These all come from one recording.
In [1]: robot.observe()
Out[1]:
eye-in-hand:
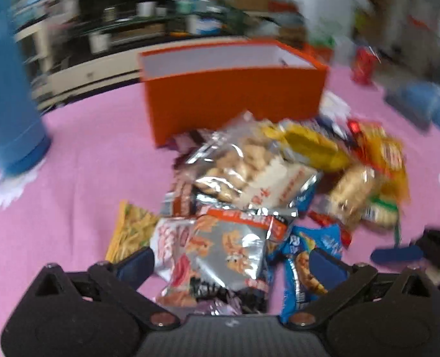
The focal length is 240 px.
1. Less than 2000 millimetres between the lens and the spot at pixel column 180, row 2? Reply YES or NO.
YES
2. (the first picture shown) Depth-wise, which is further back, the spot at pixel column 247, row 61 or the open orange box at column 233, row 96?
spot at pixel column 247, row 61
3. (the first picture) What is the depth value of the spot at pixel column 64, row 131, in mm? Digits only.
386
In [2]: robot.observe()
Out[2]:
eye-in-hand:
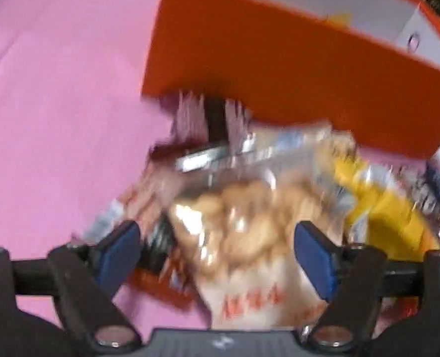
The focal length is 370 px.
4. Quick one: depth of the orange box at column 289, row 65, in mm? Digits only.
252
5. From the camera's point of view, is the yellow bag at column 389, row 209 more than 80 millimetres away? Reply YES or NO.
YES
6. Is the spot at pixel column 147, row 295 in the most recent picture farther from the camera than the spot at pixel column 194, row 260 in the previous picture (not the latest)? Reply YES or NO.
YES
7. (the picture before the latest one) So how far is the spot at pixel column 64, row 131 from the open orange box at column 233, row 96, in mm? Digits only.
327
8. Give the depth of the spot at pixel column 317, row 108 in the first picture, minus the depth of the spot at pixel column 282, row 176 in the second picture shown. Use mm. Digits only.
193
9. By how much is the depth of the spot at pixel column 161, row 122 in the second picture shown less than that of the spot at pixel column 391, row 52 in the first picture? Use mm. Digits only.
2659
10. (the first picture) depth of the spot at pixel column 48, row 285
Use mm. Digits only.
71
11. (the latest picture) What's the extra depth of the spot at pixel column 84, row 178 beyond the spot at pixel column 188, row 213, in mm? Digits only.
34
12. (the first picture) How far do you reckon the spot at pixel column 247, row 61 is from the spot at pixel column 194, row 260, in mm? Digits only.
424
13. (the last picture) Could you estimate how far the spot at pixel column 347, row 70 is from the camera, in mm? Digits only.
253
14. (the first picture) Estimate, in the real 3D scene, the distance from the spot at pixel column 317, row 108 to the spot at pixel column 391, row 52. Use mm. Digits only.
4311
